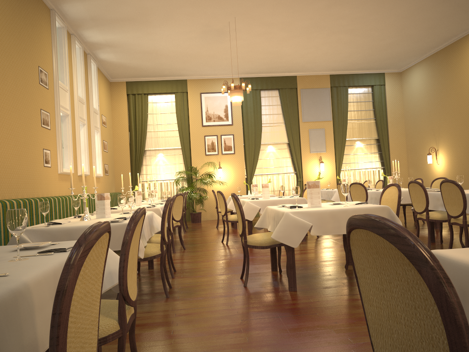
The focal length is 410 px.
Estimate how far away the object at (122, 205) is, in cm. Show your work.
Opposite edges: (121, 195), (121, 214)
Physical span ≈ 20.8 cm
Apparent span = 214 - 195 = 19 px
Distance = focal length · physical span / apparent span = 410 · 20.8 / 19 = 448.8 cm
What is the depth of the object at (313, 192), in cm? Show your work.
Opposite edges: (313, 181), (314, 207)
Physical span ≈ 27.8 cm
Apparent span = √((314 - 313)² + (207 - 181)²) = 26 px
Distance = focal length · physical span / apparent span = 410 · 27.8 / 26 = 438.4 cm
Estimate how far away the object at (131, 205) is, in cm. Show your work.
Opposite edges: (127, 195), (131, 216)
Physical span ≈ 24.6 cm
Apparent span = √((131 - 127)² + (216 - 195)²) = 21 px
Distance = focal length · physical span / apparent span = 410 · 24.6 / 21 = 480.3 cm
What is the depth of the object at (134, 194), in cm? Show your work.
Opposite edges: (136, 185), (134, 204)
Physical span ≈ 33.8 cm
Apparent span = √((136 - 134)² + (204 - 185)²) = 19 px
Distance = focal length · physical span / apparent span = 410 · 33.8 / 19 = 729.4 cm
